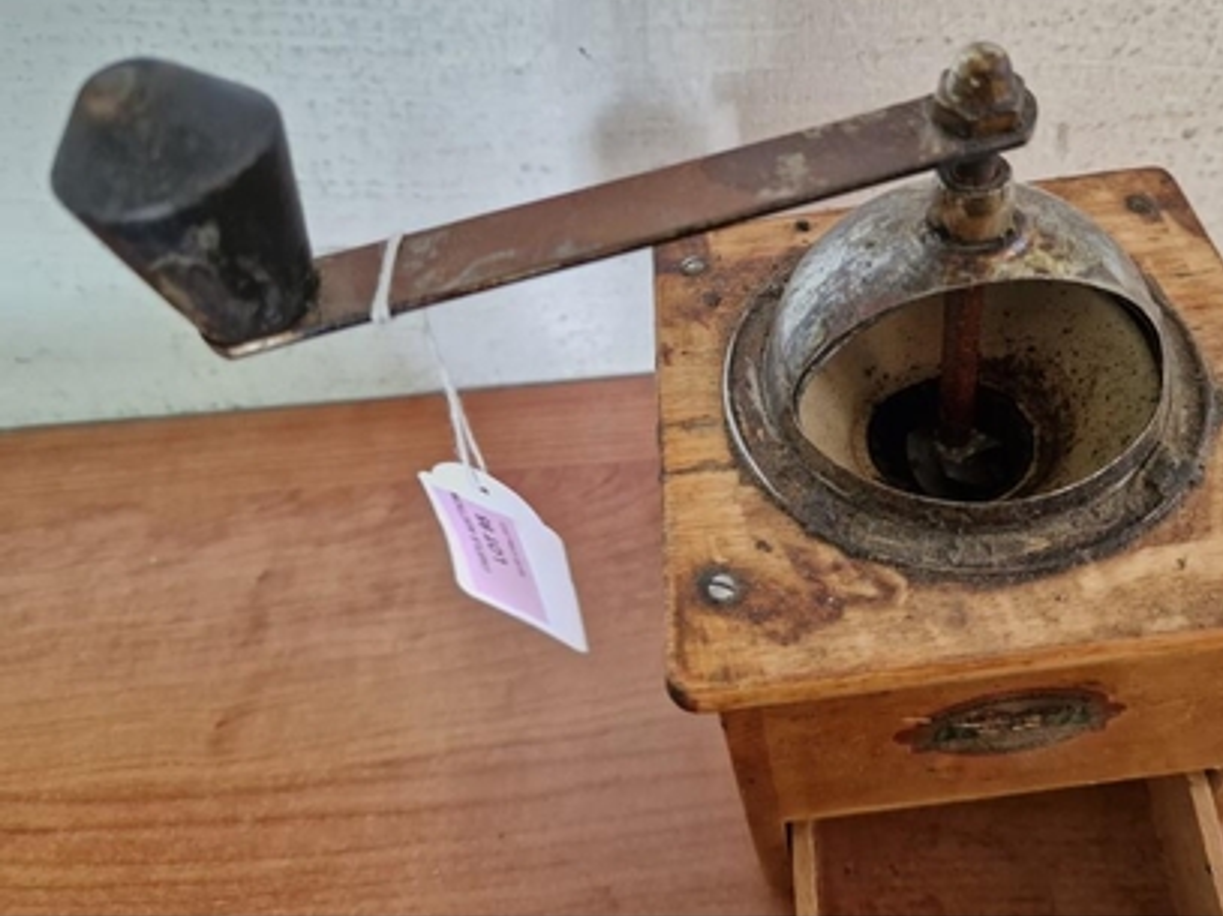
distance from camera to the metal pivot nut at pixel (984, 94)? 31.9 centimeters.
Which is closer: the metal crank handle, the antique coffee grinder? The metal crank handle.
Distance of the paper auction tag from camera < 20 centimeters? No.
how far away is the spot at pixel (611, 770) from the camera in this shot 44.2 centimeters.
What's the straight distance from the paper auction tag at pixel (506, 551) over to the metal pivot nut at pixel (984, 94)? 13.2 centimeters.
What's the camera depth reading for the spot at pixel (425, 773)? 44.3 centimeters.
